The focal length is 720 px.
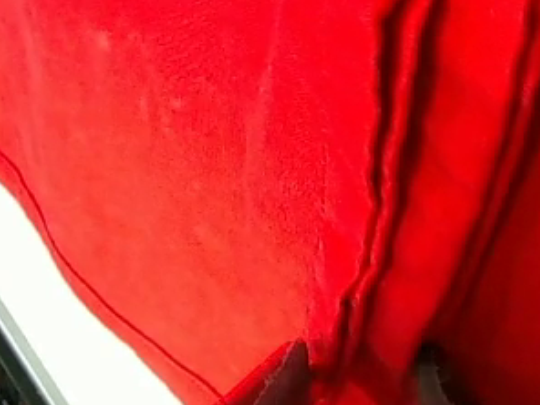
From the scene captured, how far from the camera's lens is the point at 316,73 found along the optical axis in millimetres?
132

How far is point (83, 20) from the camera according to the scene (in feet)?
0.67

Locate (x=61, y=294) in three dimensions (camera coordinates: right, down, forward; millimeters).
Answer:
(-98, 45, 359)

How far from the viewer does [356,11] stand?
116 mm

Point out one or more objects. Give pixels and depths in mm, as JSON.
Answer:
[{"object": "trousers", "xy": [174, 104], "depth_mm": 184}]

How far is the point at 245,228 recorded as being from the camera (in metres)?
0.18

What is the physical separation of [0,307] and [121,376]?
198 millimetres

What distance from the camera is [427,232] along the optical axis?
0.392 ft

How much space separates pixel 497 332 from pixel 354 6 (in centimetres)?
6.0

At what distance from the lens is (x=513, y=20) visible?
96 mm

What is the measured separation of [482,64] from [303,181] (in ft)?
0.18

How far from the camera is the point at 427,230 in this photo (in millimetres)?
119

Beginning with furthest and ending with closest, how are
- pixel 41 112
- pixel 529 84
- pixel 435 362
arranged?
pixel 41 112
pixel 435 362
pixel 529 84

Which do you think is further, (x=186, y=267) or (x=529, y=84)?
(x=186, y=267)

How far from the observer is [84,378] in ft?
1.22

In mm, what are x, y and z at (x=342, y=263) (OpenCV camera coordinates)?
(14, 12, 137)

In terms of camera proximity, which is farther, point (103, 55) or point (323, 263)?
point (103, 55)

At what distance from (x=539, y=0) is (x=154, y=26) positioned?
10.5 cm
